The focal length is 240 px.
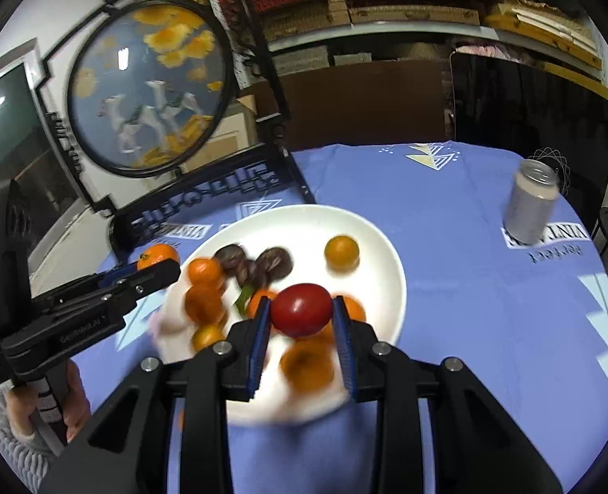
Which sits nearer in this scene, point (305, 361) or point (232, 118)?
point (305, 361)

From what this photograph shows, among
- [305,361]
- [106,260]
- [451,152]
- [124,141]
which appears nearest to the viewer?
[305,361]

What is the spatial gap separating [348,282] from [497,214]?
234 millimetres

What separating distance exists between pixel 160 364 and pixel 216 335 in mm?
141

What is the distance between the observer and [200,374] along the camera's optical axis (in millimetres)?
61

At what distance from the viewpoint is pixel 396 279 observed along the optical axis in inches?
7.94

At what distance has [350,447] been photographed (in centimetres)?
13.7

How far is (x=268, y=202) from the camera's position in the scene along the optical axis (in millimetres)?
405

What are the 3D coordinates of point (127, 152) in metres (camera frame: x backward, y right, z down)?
(-0.300, -0.288, -0.153)

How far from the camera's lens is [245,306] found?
216 millimetres

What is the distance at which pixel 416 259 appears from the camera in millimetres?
249

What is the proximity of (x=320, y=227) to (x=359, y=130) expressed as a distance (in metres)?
0.823

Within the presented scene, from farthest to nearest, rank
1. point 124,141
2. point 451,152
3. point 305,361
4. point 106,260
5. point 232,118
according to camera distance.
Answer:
point 232,118, point 106,260, point 451,152, point 124,141, point 305,361

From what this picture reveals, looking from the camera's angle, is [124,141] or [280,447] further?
[124,141]

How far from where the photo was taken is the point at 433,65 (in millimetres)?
632

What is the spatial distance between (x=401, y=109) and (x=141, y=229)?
968mm

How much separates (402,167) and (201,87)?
0.348 m

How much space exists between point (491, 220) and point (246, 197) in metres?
0.401

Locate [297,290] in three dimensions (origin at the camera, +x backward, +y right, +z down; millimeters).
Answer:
(-115, -3, 21)

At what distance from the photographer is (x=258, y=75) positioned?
91.8 cm

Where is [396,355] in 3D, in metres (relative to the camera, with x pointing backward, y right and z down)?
(-0.070, 0.030, 0.036)

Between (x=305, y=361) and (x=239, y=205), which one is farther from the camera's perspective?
(x=239, y=205)

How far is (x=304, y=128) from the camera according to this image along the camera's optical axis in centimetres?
101.5
